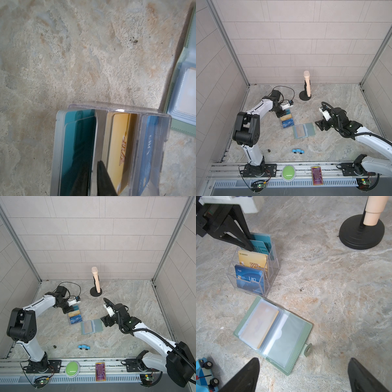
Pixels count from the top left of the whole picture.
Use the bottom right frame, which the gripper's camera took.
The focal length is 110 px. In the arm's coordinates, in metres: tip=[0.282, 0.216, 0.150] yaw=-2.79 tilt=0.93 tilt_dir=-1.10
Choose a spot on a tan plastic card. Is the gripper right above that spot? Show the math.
Tan plastic card: pixel (260, 325)
Going straight down, the gripper lands at: (311, 362)
Error right in the picture ≈ -0.111 m
Error up in the picture ≈ 0.068 m
Picture right, in the arm's axes = (cos(yaw), sin(yaw)) = (cos(-2.79), sin(-2.79)) = (-0.939, -0.344)
Picture up, in the arm's axes = (-sin(yaw), cos(yaw)) = (0.344, -0.939)
Move = error right × picture right + error up × picture up = -0.111 × (-0.939, -0.344) + 0.068 × (0.344, -0.939) = (0.128, -0.026) m
New position = tip + move = (0.282, 0.216) + (0.128, -0.026) = (0.410, 0.190) m
Length of the move = √(0.128² + (-0.026)²) = 0.131 m
Lined up (within 0.02 m)? 0.131 ≥ 0.02, so no
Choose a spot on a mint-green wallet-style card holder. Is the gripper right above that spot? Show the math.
Mint-green wallet-style card holder: pixel (274, 333)
Going straight down, the gripper lands at: (311, 362)
Error right in the picture ≈ -0.080 m
Error up in the picture ≈ 0.052 m
Picture right, in the arm's axes = (cos(yaw), sin(yaw)) = (cos(-2.79), sin(-2.79)) = (-0.939, -0.344)
Picture up, in the arm's axes = (-sin(yaw), cos(yaw)) = (0.344, -0.939)
Move = error right × picture right + error up × picture up = -0.080 × (-0.939, -0.344) + 0.052 × (0.344, -0.939) = (0.093, -0.021) m
New position = tip + move = (0.282, 0.216) + (0.093, -0.021) = (0.375, 0.195) m
Length of the move = √(0.093² + (-0.021)²) = 0.095 m
Lined up (within 0.02 m)? 0.095 ≥ 0.02, so no
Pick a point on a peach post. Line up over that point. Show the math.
Peach post: pixel (373, 206)
Going straight down, the gripper lands at: (311, 362)
Error right in the picture ≈ 0.130 m
Error up in the picture ≈ 0.232 m
Picture right, in the arm's axes = (cos(yaw), sin(yaw)) = (cos(-2.79), sin(-2.79)) = (-0.939, -0.344)
Picture up, in the arm's axes = (-sin(yaw), cos(yaw)) = (0.344, -0.939)
Move = error right × picture right + error up × picture up = 0.130 × (-0.939, -0.344) + 0.232 × (0.344, -0.939) = (-0.042, -0.263) m
New position = tip + move = (0.282, 0.216) + (-0.042, -0.263) = (0.240, -0.047) m
Length of the move = √((-0.042)² + (-0.263)²) = 0.266 m
Lined up to begin with (within 0.02 m)? 0.266 ≥ 0.02, so no
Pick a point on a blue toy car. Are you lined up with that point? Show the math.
Blue toy car: pixel (200, 376)
Going straight down, the gripper lands at: (311, 362)
Error right in the picture ≈ -0.214 m
Error up in the picture ≈ -0.023 m
Picture right, in the arm's axes = (cos(yaw), sin(yaw)) = (cos(-2.79), sin(-2.79)) = (-0.939, -0.344)
Picture up, in the arm's axes = (-sin(yaw), cos(yaw)) = (0.344, -0.939)
Move = error right × picture right + error up × picture up = -0.214 × (-0.939, -0.344) + (-0.023) × (0.344, -0.939) = (0.193, 0.095) m
New position = tip + move = (0.282, 0.216) + (0.193, 0.095) = (0.475, 0.311) m
Length of the move = √(0.193² + 0.095²) = 0.215 m
Lined up (within 0.02 m)? 0.215 ≥ 0.02, so no
